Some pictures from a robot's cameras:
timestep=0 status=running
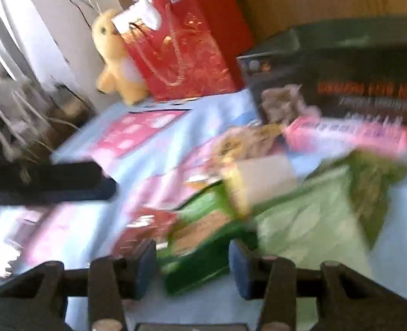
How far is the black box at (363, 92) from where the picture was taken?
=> 17.3 centimetres
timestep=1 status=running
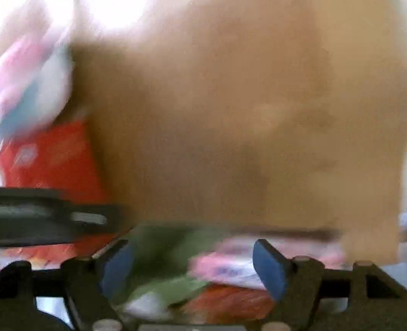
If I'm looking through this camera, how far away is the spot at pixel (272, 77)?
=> 28.5 centimetres
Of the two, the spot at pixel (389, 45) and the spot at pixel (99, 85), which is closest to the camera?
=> The spot at pixel (389, 45)
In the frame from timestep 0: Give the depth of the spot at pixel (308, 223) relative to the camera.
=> 14.5 centimetres
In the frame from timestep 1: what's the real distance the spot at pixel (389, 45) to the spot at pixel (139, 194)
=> 37.4 centimetres
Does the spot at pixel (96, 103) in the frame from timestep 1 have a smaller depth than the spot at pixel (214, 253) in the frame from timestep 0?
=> Nope
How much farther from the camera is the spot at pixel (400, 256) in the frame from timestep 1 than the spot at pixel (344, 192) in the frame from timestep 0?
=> 10.9 centimetres
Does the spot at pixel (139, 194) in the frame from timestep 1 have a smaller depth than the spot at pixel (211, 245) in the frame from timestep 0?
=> Nope
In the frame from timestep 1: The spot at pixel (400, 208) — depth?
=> 28.3 centimetres
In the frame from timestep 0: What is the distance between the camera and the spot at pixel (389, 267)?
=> 11.1 centimetres
